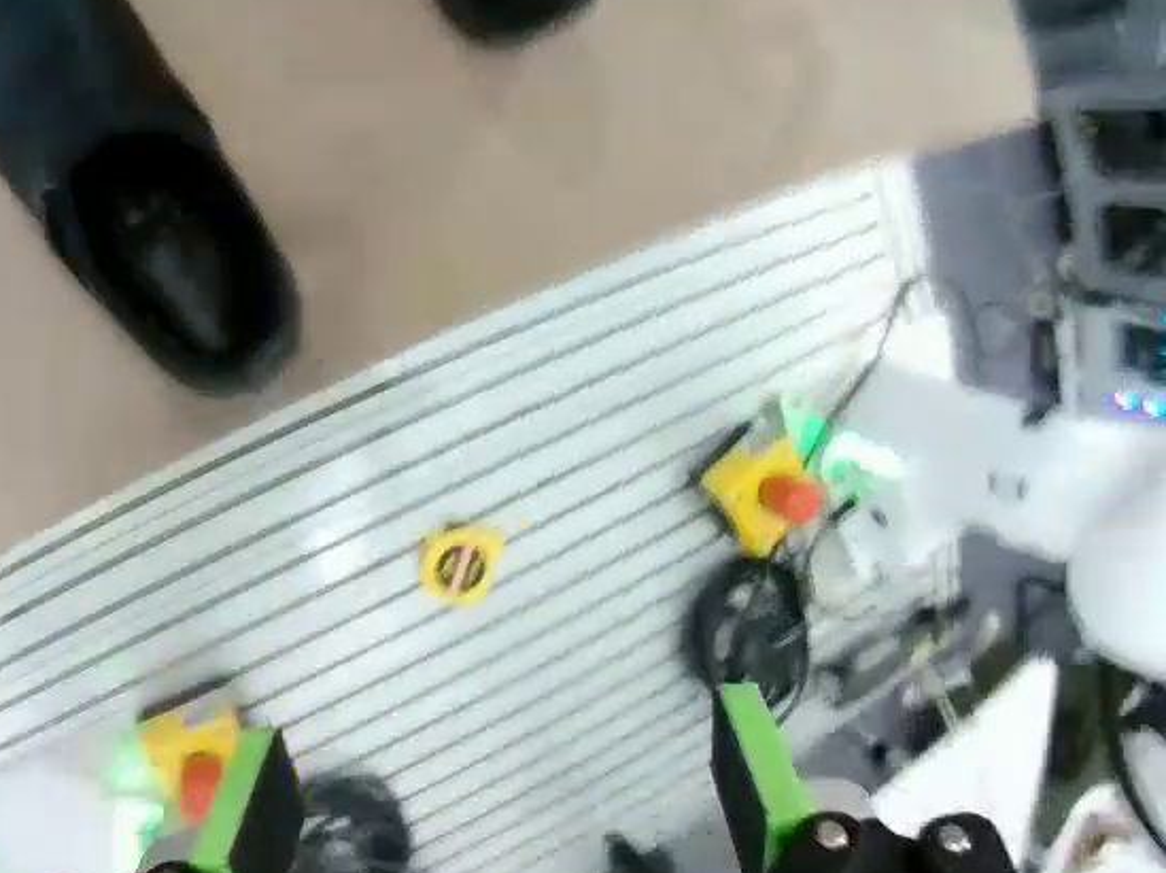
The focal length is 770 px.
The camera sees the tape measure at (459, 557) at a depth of 57.0cm.
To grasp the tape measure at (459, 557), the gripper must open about 5.8cm.
